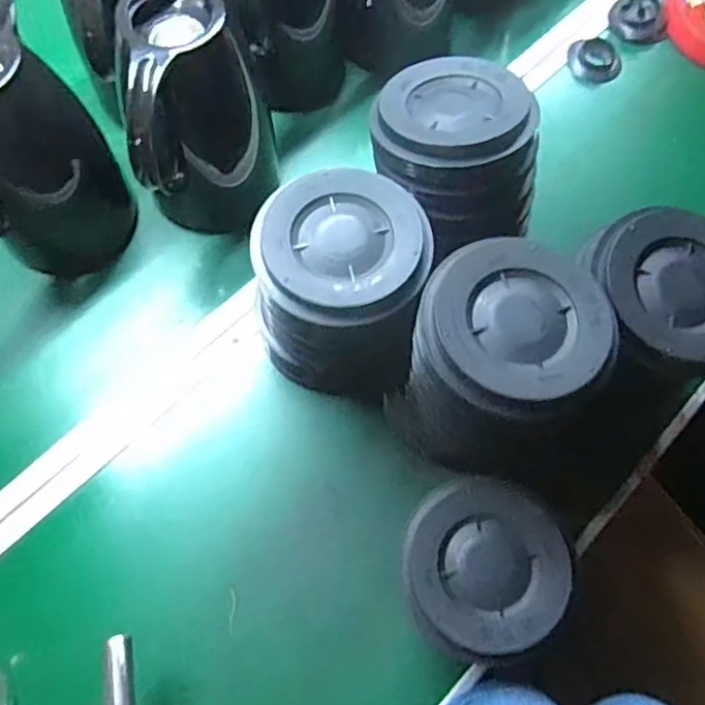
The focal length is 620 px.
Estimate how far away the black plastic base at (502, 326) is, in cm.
38.9
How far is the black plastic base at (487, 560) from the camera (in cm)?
42.9
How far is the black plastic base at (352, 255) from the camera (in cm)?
41.8
